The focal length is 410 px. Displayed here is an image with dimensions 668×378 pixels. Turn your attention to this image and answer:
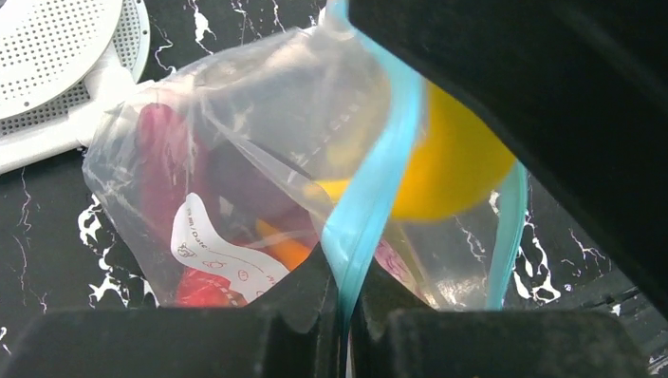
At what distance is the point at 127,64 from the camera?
34.9 centimetres

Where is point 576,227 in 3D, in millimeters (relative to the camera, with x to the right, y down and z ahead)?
(233, 37, 383)

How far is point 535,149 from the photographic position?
61 mm

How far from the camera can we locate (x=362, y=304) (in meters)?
0.081

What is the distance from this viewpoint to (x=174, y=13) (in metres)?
0.367

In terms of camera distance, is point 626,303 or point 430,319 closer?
point 430,319

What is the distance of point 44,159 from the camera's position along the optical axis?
332mm

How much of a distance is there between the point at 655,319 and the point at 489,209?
199mm

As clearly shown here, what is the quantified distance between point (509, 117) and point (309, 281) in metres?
0.055

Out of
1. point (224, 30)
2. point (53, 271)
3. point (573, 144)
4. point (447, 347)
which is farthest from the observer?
point (224, 30)

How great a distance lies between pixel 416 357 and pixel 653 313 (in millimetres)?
476

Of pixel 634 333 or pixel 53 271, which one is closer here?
pixel 53 271

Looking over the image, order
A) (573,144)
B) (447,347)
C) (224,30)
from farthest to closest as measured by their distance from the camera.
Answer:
1. (224,30)
2. (573,144)
3. (447,347)

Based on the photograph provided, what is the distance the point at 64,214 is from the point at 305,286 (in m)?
0.314

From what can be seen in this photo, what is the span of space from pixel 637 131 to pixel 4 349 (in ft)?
1.313

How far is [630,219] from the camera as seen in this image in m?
0.057

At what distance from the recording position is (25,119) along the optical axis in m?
0.309

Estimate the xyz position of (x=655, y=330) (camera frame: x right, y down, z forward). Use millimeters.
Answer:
(309, 137, 378)

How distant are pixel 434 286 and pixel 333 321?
305mm

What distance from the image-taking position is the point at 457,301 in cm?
35.4

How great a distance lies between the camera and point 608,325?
0.032m

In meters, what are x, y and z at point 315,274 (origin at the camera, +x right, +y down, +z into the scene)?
(-0.004, 0.020, 0.098)

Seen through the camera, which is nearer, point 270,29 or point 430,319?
point 430,319
